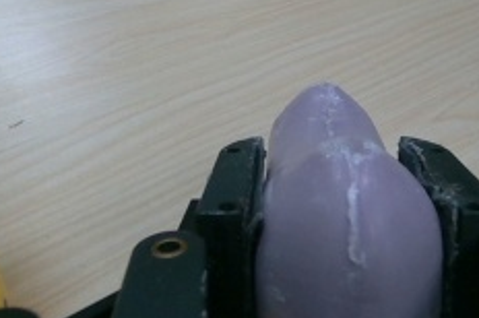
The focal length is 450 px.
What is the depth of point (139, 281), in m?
0.063
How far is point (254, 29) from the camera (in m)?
0.378
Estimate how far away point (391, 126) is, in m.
0.328
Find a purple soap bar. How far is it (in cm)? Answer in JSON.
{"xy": [347, 255], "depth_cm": 6.6}
